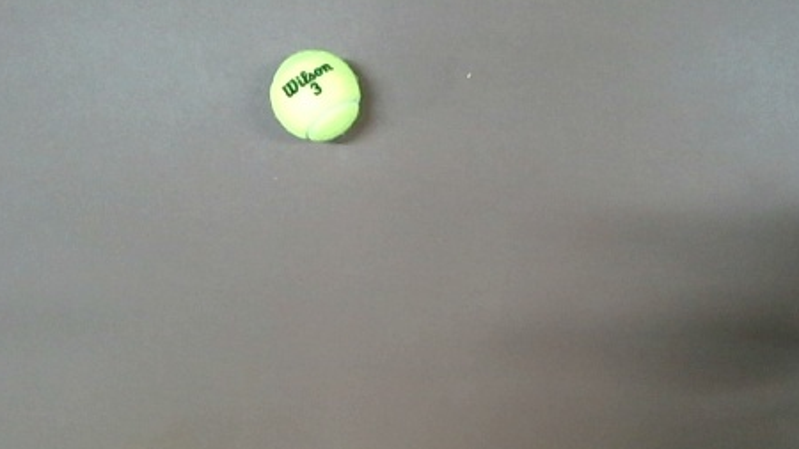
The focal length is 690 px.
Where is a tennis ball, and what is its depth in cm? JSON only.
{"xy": [316, 94], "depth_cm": 51.4}
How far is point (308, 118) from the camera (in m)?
0.52
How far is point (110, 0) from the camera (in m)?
0.56
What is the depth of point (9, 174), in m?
0.59
